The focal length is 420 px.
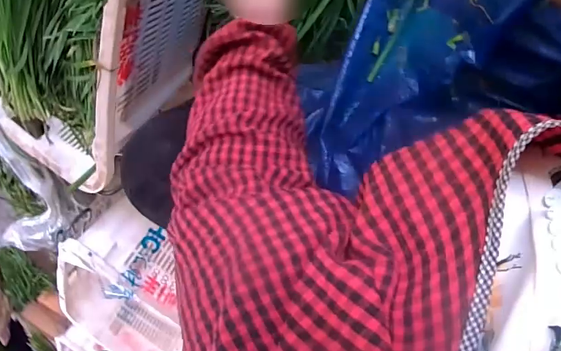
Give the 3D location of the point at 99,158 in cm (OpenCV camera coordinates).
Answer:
(-26.9, -1.2, 58.0)

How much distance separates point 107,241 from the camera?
2.865 ft

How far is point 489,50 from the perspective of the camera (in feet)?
0.957

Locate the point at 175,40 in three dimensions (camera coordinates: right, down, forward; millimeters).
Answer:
(-184, -210, 666)

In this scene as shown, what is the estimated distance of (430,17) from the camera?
0.388 m

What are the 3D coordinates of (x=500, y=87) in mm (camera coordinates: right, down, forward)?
(174, -69, 298)

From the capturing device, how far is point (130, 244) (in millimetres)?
877

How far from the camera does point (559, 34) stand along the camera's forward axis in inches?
9.61

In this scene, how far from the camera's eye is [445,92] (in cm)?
31.6

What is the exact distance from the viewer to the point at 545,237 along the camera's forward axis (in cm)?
17.6

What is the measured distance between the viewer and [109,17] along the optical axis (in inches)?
17.17

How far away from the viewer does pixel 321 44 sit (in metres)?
0.664
